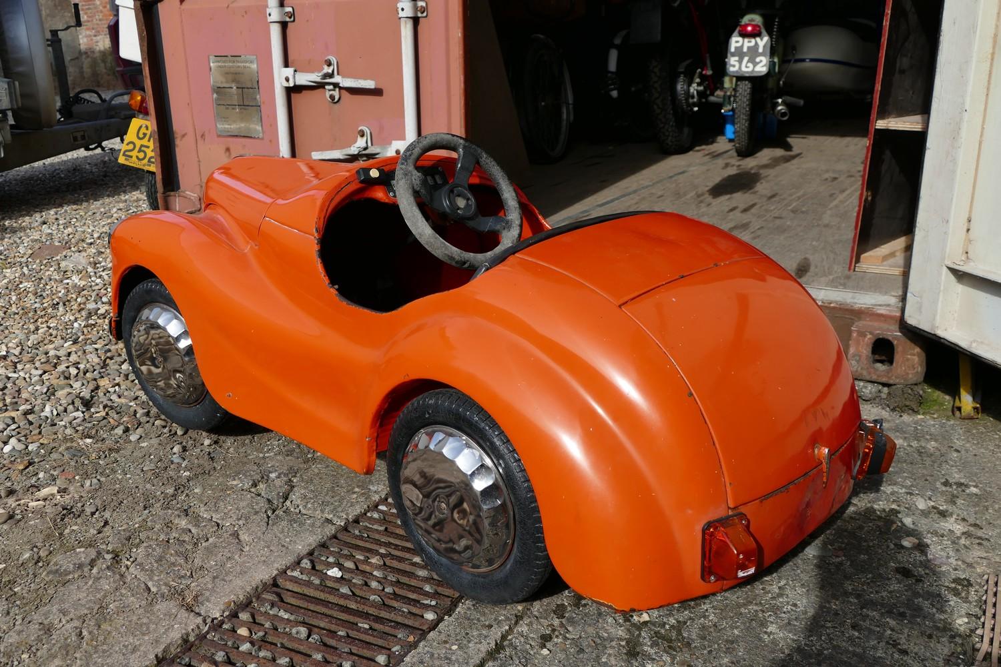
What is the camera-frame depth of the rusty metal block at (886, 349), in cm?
372.7
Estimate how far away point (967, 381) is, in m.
3.54
